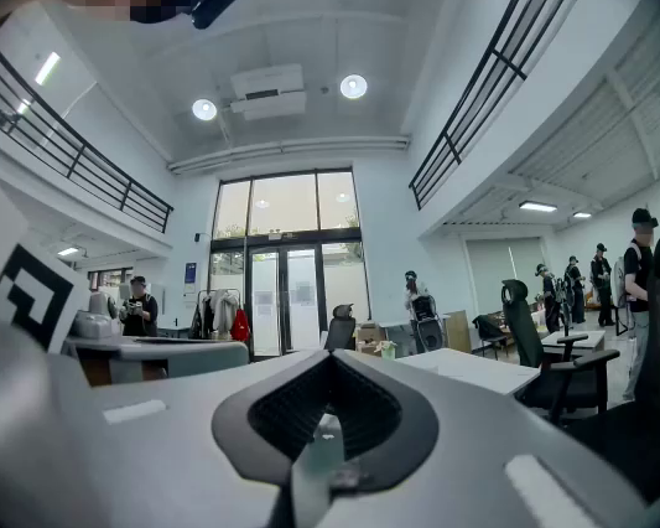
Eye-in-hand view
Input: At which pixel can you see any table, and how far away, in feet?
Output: (466, 371), 2 feet
